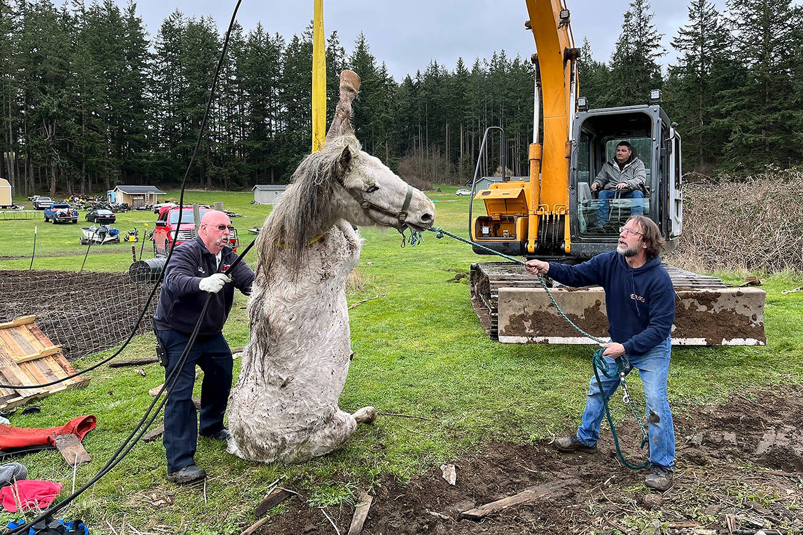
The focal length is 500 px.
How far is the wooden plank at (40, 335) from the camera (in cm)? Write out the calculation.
Opposite edges: (29, 324), (50, 347)
Physical size ≈ 32.4 cm
Size in pixels = √((50 − 29)² + (347 − 324)²) = 31 px
Depth = focal length × physical size / size in pixels = 500 × 32.4 / 31 = 522.6 cm
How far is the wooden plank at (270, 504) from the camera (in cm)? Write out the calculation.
Opposite edges: (253, 514), (288, 490)
Physical size ≈ 24.6 cm
Size in pixels = √((288 − 253)² + (514 − 490)²) = 42 px
Depth = focal length × physical size / size in pixels = 500 × 24.6 / 42 = 292.9 cm
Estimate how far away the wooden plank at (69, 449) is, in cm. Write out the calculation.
Opposite edges: (53, 437), (91, 460)
Physical size ≈ 32.2 cm
Size in pixels = √((91 − 53)² + (460 − 437)²) = 44 px
Depth = focal length × physical size / size in pixels = 500 × 32.2 / 44 = 365.9 cm
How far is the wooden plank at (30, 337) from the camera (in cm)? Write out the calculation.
Opposite edges: (20, 326), (35, 353)
Physical size ≈ 31.2 cm
Size in pixels = √((35 − 20)² + (353 − 326)²) = 31 px
Depth = focal length × physical size / size in pixels = 500 × 31.2 / 31 = 503.2 cm
